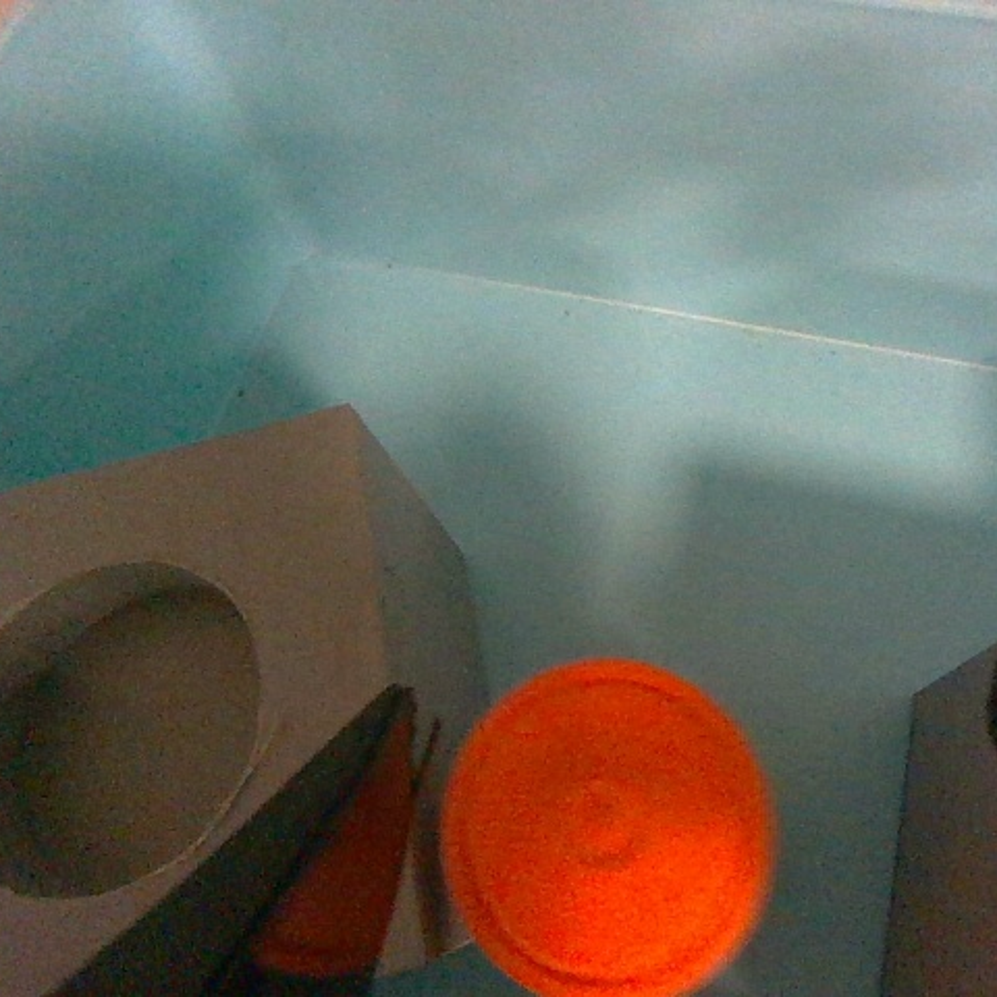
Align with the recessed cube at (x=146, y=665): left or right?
left
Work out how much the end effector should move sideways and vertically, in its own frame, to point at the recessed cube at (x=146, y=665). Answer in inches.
left by 3.3 / down by 0.9
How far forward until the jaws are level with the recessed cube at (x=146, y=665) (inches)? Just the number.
1.2
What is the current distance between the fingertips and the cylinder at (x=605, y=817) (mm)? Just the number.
22
